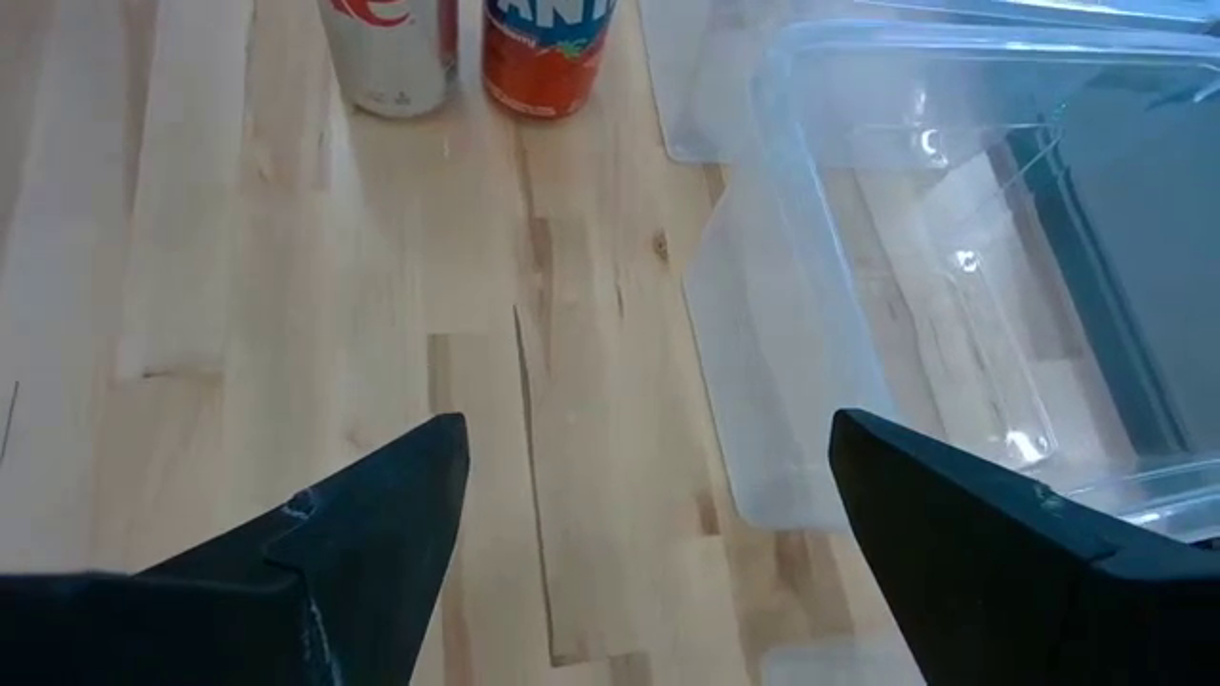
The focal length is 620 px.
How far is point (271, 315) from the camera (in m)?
0.289
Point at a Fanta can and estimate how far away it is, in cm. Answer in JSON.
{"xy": [544, 35], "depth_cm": 29.2}
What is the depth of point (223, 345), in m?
0.279
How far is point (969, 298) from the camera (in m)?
0.384
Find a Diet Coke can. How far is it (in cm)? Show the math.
Location: (391, 37)
Edges: (334, 59), (456, 59)
Apparent span = 456 − 334 = 122 px
True span ≈ 5.9 cm
Distance from the camera = focal length × true span / apparent span = 620 × 5.9 / 122 = 30.0 cm
